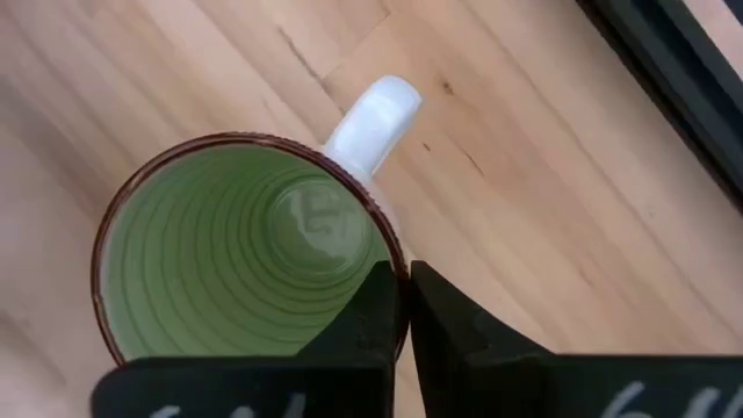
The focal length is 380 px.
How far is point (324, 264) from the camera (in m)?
0.16
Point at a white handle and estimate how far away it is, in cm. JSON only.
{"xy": [377, 120], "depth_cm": 12.3}
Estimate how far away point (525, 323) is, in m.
0.21
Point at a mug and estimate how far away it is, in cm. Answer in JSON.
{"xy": [246, 236], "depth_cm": 14.9}
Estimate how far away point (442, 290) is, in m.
0.08
